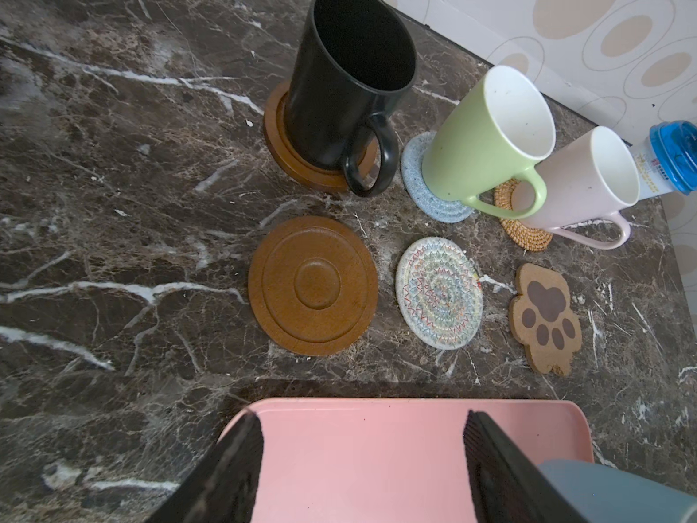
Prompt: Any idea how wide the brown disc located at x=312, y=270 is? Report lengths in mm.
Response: about 107 mm

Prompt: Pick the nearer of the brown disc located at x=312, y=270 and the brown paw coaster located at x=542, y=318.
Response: the brown disc

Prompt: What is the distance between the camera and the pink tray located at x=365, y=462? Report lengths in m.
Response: about 0.235 m

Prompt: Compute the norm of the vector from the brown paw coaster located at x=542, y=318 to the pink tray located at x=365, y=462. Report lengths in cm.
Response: about 25.5 cm

